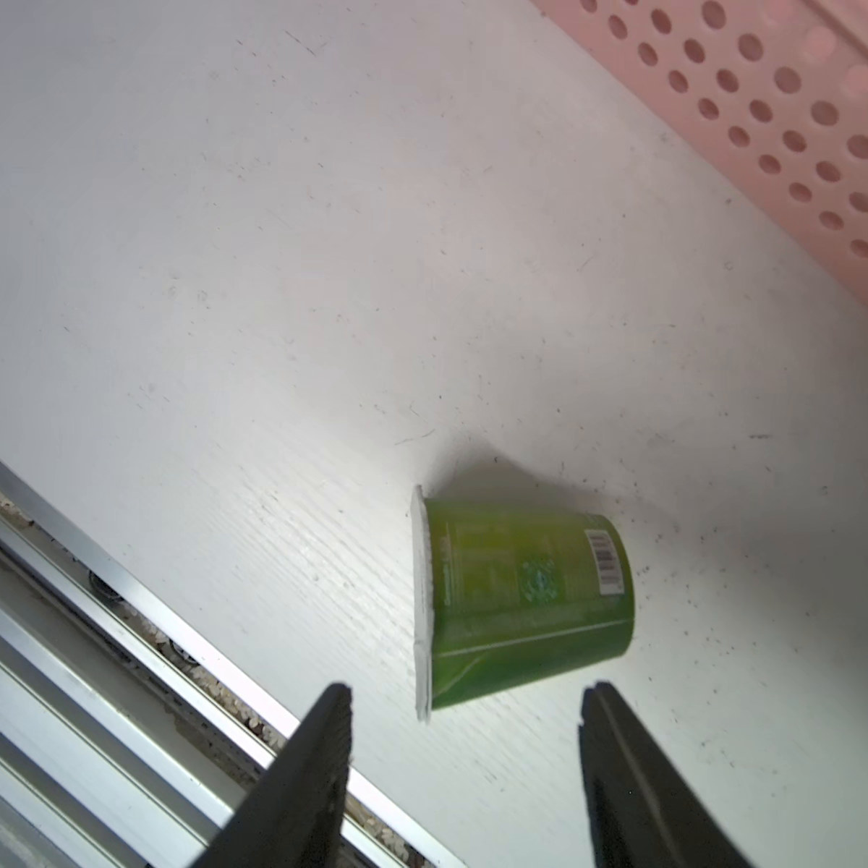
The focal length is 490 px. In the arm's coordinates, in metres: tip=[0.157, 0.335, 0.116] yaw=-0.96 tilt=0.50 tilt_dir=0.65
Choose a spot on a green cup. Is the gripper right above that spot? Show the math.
Green cup: pixel (523, 576)
Spot straight below the gripper: (470, 628)
Offset right in the image ≈ 0.015 m
Offset up in the image ≈ 0.011 m
Image right, in the arm's axes = (cos(yaw), sin(yaw)) = (cos(-0.96), sin(-0.96)) = (0.574, -0.819)
Image up, in the arm's axes = (-sin(yaw), cos(yaw)) = (0.819, 0.574)
Move = offset right × image right + offset up × image up = 0.015 × (0.574, -0.819) + 0.011 × (0.819, 0.574) = (0.018, -0.006) m
Target = tip + move = (0.157, 0.335) + (0.018, -0.006) = (0.175, 0.329) m
Length of the move = √(0.018² + (-0.006)²) = 0.019 m
Lined up (within 0.02 m)? 0.019 < 0.02, so yes
